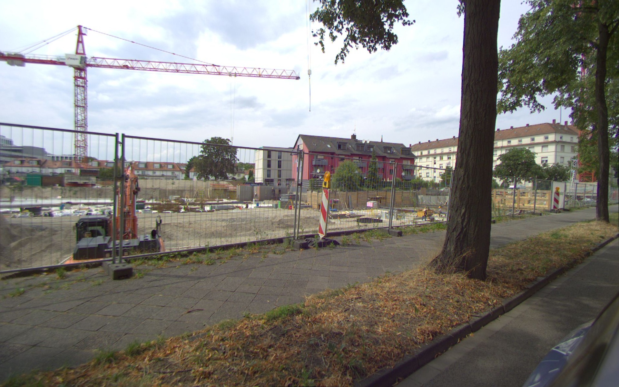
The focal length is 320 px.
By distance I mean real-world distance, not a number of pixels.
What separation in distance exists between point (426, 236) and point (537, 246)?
101 inches

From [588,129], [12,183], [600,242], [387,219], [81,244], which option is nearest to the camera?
[600,242]

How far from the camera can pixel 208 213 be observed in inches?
1321

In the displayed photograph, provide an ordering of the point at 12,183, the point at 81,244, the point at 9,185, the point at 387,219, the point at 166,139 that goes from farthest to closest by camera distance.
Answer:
the point at 12,183 → the point at 9,185 → the point at 387,219 → the point at 81,244 → the point at 166,139

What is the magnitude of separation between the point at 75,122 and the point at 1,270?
73084mm

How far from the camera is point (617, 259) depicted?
23.5ft

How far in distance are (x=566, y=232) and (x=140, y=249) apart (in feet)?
45.4

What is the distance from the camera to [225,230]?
27331mm

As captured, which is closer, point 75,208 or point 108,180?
point 108,180

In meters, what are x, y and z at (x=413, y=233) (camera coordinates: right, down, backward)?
(3.10, 1.19, -9.22)

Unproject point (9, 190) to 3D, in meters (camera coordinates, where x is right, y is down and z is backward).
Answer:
(-61.72, 0.04, -66.74)

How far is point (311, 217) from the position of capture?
3581cm

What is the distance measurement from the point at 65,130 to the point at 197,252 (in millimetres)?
17376

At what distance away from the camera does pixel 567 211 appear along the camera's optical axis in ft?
65.5

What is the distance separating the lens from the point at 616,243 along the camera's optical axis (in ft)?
30.4

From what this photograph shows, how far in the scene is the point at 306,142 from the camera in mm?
78057

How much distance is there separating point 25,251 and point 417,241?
68.2 feet

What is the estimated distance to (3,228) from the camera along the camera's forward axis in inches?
709

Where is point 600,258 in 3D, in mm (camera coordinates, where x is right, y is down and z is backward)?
(6688, 1493, -7255)

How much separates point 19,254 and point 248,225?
649 inches

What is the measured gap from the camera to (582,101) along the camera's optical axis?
22.8 meters

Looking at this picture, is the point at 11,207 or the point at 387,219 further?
the point at 11,207

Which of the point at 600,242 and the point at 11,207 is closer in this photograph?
the point at 600,242
